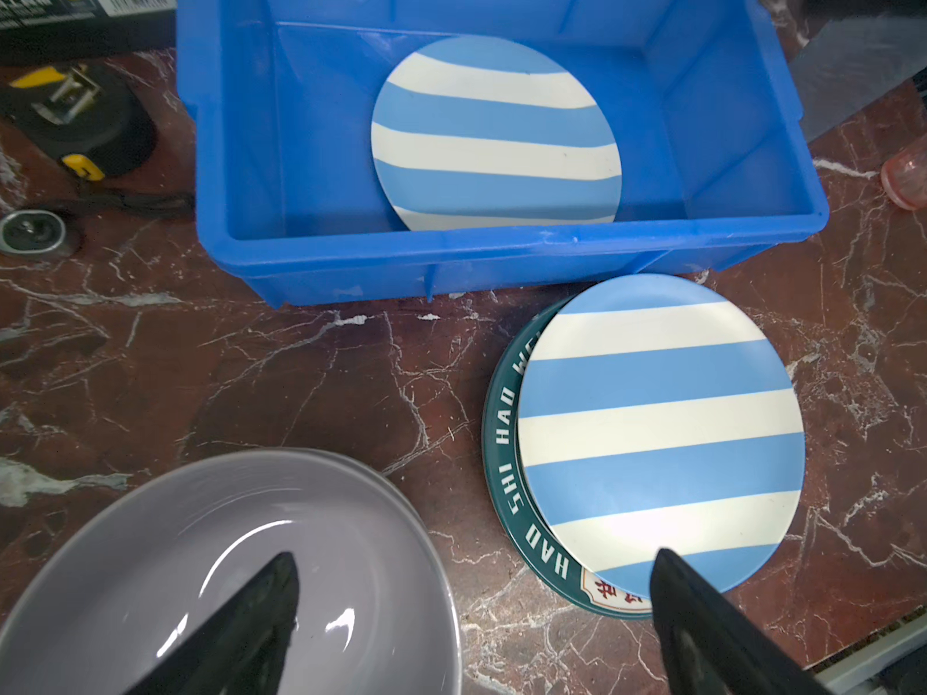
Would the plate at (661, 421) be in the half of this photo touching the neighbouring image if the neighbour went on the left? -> no
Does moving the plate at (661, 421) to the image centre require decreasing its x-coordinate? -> yes
